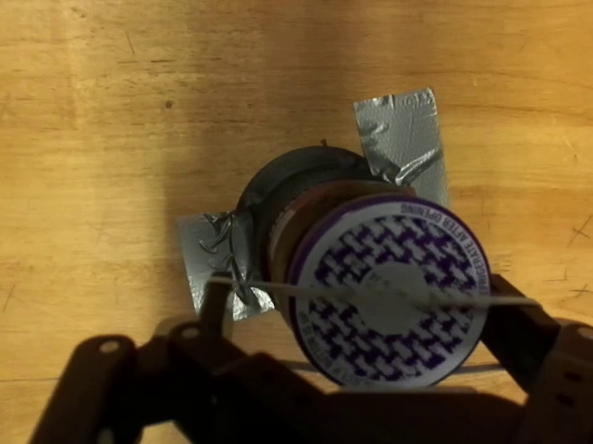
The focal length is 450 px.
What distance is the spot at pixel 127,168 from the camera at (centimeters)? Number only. 25.5
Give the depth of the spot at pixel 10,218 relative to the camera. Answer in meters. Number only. 0.250
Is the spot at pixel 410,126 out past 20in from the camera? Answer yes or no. No
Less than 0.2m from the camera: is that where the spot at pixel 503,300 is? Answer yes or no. Yes
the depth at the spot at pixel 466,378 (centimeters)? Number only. 30.0
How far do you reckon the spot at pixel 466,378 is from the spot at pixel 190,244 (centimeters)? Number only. 19.7
